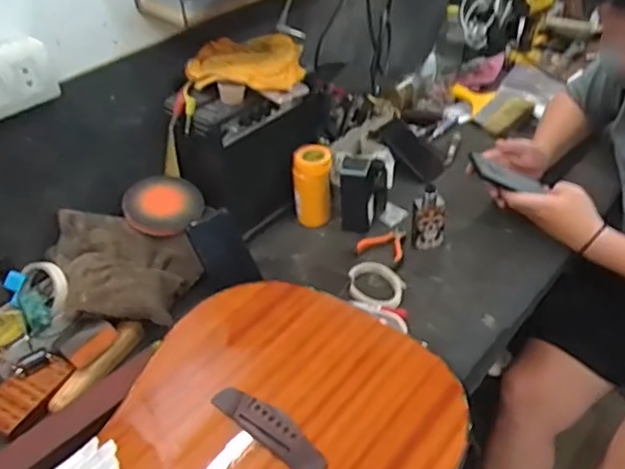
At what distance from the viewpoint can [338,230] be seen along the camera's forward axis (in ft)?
3.533

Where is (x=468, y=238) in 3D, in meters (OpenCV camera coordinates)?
(0.276, 0.008, 1.032)

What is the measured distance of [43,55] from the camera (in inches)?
29.93

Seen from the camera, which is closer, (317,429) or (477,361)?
(317,429)

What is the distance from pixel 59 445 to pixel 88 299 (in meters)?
0.202

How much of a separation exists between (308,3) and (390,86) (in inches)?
14.99

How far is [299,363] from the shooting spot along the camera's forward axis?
0.689 m

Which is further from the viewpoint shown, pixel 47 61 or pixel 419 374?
pixel 47 61

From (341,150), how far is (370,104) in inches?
6.19

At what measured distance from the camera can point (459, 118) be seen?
53.59 inches

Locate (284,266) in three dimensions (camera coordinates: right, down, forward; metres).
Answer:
(-0.047, 0.053, 0.981)

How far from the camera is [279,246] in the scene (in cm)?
101.5

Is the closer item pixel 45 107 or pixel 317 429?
pixel 317 429

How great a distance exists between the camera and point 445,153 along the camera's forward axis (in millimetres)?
1230

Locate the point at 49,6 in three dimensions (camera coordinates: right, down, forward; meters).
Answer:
(-0.363, -0.314, 0.807)

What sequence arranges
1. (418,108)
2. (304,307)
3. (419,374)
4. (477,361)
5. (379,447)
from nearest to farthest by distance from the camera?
1. (379,447)
2. (419,374)
3. (304,307)
4. (477,361)
5. (418,108)

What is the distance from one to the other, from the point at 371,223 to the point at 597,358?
0.518 m

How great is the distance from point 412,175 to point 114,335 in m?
0.631

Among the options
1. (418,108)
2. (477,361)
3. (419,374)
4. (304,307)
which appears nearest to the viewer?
(419,374)

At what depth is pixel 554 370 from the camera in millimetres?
1090

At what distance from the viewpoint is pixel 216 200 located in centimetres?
93.0

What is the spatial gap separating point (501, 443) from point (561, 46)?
1.128 m

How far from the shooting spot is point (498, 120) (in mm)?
1346
